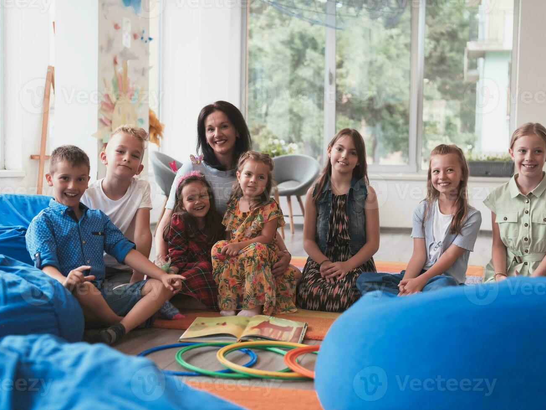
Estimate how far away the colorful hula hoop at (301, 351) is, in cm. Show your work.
Edge pixels: (286, 352), (317, 352)
True size ≈ 9.5 cm
Size in the image = 317 - 286 = 31 px
Focal length ≈ 570 px
Depth = focal length · true size / size in the image = 570 · 9.5 / 31 = 174.7 cm
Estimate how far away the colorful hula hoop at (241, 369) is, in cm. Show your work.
Edge pixels: (177, 351), (284, 353)
True size ≈ 30.3 cm
Size in the image = √((284 - 177)² + (353 - 351)²) = 107 px
Depth = focal length · true size / size in the image = 570 · 30.3 / 107 = 161.4 cm
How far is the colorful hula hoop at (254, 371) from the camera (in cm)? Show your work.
Edge pixels: (216, 352), (306, 376)
True size ≈ 26.3 cm
Size in the image = √((306 - 216)² + (376 - 352)²) = 93 px
Depth = focal length · true size / size in the image = 570 · 26.3 / 93 = 161.2 cm
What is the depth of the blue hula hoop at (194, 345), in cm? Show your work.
Edge pixels: (138, 356), (257, 356)
True size ≈ 37.3 cm
Size in the image = 257 - 138 = 119 px
Depth = focal length · true size / size in the image = 570 · 37.3 / 119 = 178.7 cm
